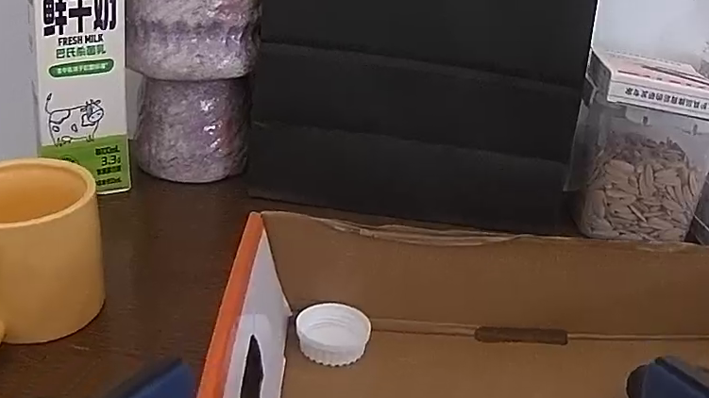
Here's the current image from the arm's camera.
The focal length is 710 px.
If this photo were mirrored left-to-right, would the yellow mug then appear to the right of the bigger white cap at (332, 334)? yes
Where should a robot be, right or left of the yellow mug, to pull it away from the side edge of the picture it's nearest? right
Should a claim that the yellow mug takes up less space than the bigger white cap at (332, 334) be corrected? yes
Someone mistakenly called the bigger of these two the smaller one. Which did they call smaller, the bigger white cap at (332, 334) or the yellow mug? the yellow mug
With y measured downward from the top of the image, whose center has the lower y number, the bigger white cap at (332, 334) or the yellow mug? the yellow mug
